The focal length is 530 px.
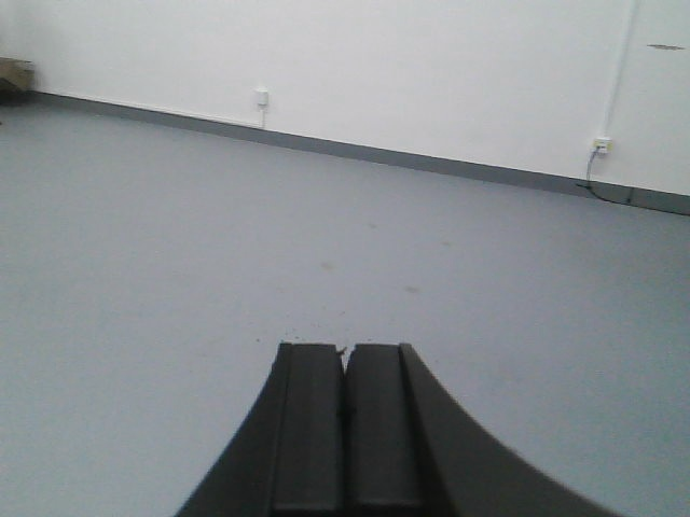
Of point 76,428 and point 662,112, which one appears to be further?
point 662,112

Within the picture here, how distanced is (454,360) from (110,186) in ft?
6.600

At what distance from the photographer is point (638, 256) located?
2241 millimetres

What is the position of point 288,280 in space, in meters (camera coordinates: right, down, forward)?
(-0.188, 0.133, 1.931)

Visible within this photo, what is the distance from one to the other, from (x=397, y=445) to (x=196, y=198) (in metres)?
2.643

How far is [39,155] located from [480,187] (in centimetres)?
257.0

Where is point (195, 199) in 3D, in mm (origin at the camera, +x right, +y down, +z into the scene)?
(-710, -218, 2623)

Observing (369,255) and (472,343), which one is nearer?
(472,343)

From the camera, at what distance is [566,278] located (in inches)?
80.28

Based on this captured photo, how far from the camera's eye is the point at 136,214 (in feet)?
7.926

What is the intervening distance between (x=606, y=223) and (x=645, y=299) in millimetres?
726

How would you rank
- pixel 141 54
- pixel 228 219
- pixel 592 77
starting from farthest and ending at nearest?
pixel 141 54
pixel 592 77
pixel 228 219

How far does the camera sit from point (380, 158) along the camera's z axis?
10.899ft

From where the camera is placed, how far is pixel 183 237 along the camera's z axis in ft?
7.303

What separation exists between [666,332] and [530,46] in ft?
5.394

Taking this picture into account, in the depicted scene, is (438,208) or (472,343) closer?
(472,343)

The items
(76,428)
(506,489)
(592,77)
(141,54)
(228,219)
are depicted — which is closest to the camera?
(506,489)

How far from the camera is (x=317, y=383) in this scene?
125 mm

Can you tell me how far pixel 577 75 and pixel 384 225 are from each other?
4.227 feet

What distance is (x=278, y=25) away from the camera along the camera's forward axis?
3.258 meters

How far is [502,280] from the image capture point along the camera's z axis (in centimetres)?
200.1

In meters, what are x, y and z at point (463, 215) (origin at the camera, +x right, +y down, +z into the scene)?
(0.597, -0.137, 2.583)

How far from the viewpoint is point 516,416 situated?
4.453 feet
